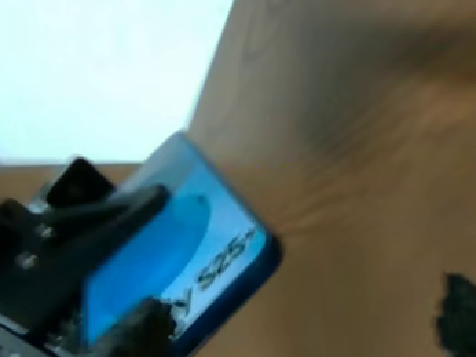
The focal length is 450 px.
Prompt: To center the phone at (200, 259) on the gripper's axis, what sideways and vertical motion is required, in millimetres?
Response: 33 millimetres to the left, then 29 millimetres down

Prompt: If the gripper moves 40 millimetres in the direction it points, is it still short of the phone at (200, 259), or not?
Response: Yes

